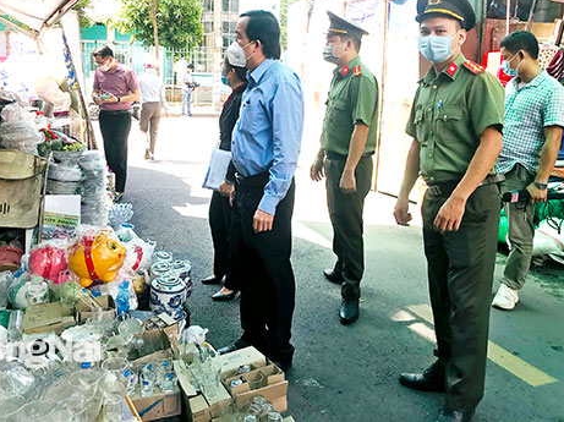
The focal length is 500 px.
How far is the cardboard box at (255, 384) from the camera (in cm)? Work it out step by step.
Opposite edges: (224, 386), (288, 386)
Physical size: about 29.0 cm
Size in the image = 288 - 224 = 64 px
Distance from the camera = focal length * physical size / size in the image = 500 * 29.0 / 64 = 226.6 cm
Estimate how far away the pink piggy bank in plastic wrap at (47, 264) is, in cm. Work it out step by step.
Opposite edges: (27, 264), (67, 264)
Physical size: about 24.4 cm
Size in the image = 67 - 27 = 40 px
Distance from the camera = focal length * physical size / size in the image = 500 * 24.4 / 40 = 305.0 cm
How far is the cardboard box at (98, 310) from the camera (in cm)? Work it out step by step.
Opposite edges: (76, 316), (113, 309)
Physical size: about 18.8 cm
Size in the image = sqrt((113 - 76)^2 + (316 - 309)^2) = 38 px
Distance from the camera = focal length * physical size / size in the image = 500 * 18.8 / 38 = 247.4 cm
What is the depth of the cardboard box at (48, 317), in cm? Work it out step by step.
Opposite edges: (21, 319), (76, 316)
Physical size: about 26.0 cm
Size in the image = sqrt((76 - 21)^2 + (319 - 316)^2) = 55 px
Distance from the camera = focal length * physical size / size in the image = 500 * 26.0 / 55 = 236.4 cm
